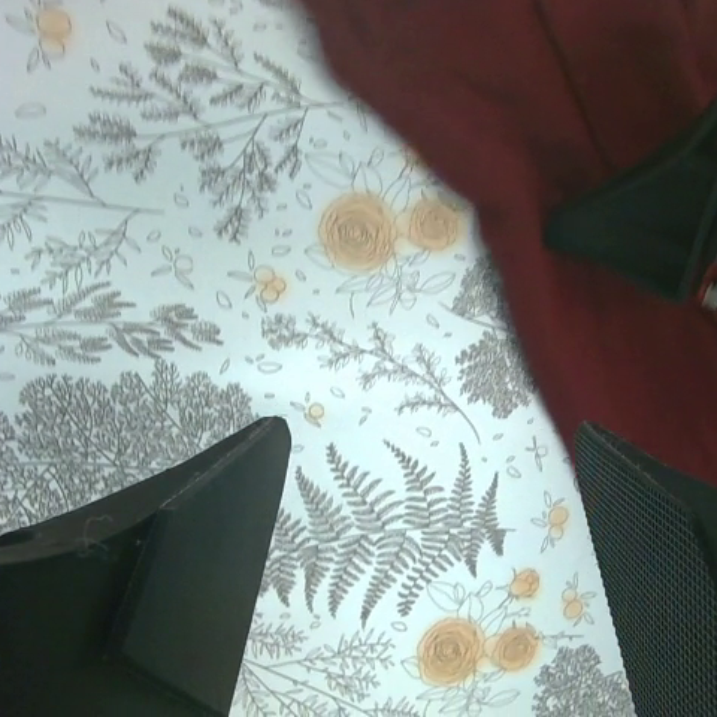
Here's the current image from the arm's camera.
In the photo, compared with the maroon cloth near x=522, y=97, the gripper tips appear lower.
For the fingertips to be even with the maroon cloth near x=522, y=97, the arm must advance 22.4cm.
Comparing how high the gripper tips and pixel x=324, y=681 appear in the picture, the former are higher.
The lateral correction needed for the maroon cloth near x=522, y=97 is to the right.
